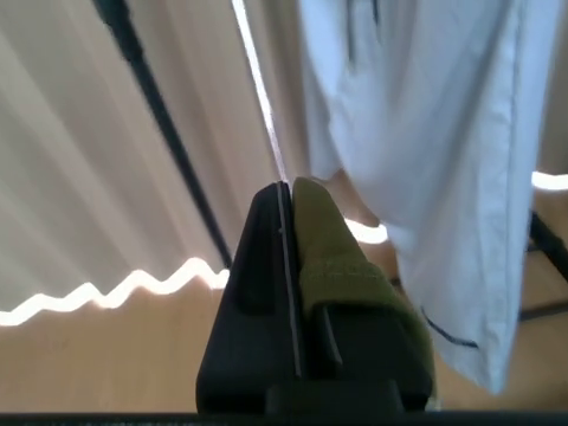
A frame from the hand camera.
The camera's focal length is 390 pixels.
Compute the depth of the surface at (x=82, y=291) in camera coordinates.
Approx. 1158 mm

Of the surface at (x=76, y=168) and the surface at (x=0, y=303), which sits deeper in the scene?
The surface at (x=0, y=303)

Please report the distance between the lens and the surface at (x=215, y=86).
Approx. 787 mm

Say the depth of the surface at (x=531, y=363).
Approx. 834 mm

